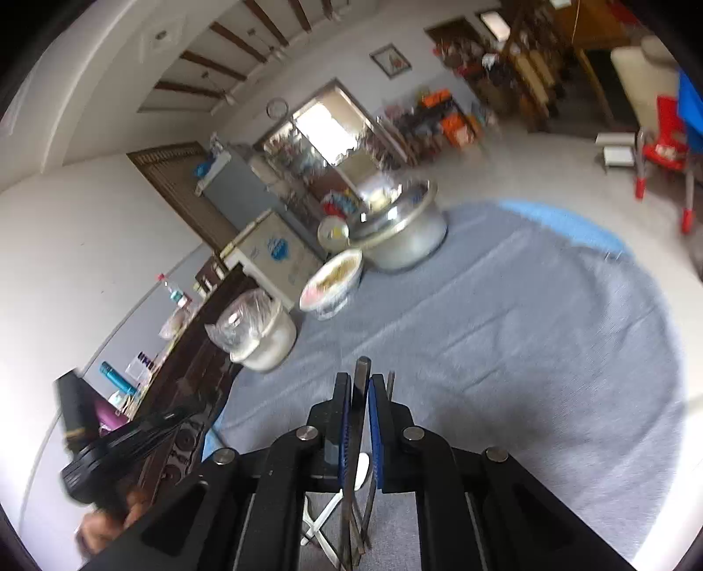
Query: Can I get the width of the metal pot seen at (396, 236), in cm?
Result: 11.8 cm
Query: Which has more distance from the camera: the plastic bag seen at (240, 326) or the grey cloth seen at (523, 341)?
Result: the plastic bag
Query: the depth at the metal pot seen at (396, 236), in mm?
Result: 455 mm
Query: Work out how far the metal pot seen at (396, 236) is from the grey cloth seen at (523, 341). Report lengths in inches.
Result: 11.2 in
